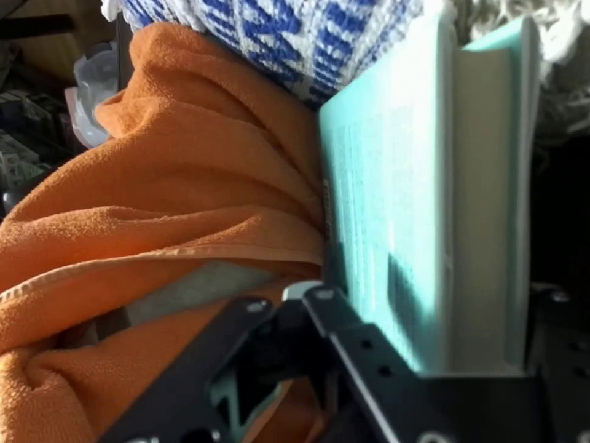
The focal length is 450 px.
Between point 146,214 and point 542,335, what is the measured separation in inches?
10.09

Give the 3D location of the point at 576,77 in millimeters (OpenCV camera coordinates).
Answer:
(97, -50, 152)

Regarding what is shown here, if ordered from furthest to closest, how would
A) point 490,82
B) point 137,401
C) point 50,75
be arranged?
point 50,75, point 490,82, point 137,401

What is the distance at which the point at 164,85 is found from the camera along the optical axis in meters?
0.330

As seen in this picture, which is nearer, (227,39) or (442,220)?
(442,220)

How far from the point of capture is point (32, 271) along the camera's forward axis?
30.0cm

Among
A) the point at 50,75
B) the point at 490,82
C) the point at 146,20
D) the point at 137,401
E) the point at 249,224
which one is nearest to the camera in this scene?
the point at 137,401

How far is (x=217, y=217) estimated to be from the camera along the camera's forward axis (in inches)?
11.78

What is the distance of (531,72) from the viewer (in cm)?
10.7

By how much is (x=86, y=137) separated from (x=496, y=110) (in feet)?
3.950

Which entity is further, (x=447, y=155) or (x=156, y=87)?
(x=156, y=87)

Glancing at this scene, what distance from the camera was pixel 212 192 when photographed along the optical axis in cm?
31.3

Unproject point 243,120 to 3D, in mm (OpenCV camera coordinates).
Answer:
(-37, -74, 332)

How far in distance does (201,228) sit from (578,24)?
224 millimetres

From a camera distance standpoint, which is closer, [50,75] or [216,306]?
[216,306]

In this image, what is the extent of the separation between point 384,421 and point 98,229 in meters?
0.259

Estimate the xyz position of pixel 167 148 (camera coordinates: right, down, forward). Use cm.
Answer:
(-8.5, -4.9, 30.6)

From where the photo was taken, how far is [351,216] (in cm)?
23.8

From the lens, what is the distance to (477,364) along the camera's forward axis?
0.126 m

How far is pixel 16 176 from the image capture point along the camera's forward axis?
1.796 meters

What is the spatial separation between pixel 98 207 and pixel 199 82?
112mm

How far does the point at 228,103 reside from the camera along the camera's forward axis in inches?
13.03
